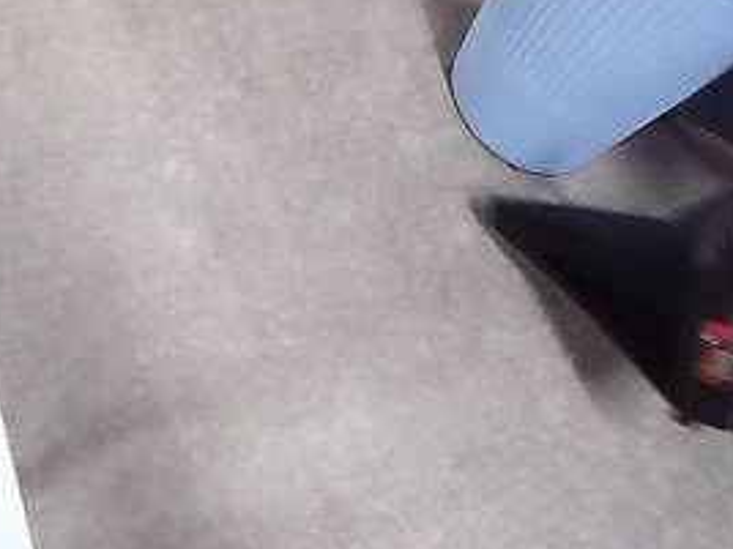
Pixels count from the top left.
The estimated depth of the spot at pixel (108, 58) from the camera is 36.6 cm.
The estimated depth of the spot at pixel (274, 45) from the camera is 39.5 cm.
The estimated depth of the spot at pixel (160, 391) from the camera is 32.2 cm.
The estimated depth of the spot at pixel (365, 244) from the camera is 37.1 cm.
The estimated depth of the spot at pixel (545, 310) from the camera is 38.7 cm.
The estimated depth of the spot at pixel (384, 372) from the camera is 35.2 cm.
